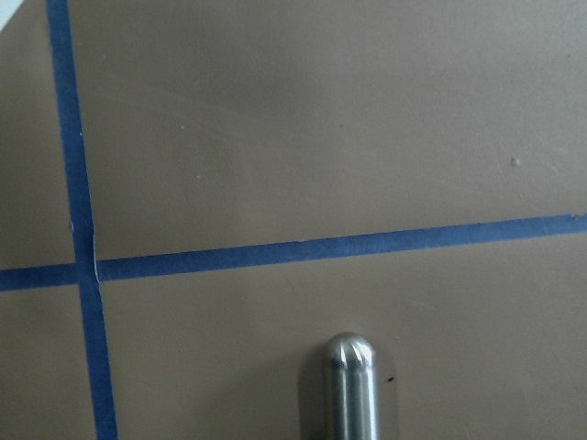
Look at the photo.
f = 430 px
I need the actual distance from the spot at 126,89 to the spot at 457,418, not the on-screen one. Round it. Say it as you would aloud.
Answer: Twenty-two centimetres.
Tell me the distance between the camera and the spot at 126,89. Round it. Say it as you would aloud.
Answer: Nineteen centimetres.
What's the as-the-crow-flies distance from the spot at 109,261 to the spot at 204,17? Round it. Say it as you would aloud.
Answer: Twelve centimetres.
Taking depth into account, what's the distance between the spot at 169,155 and the spot at 516,198? Round it. Say it as you would aloud.
Answer: Seventeen centimetres.
the depth at the spot at 457,418? Round it. Say it as you would aloud.
Answer: Twenty-one centimetres.
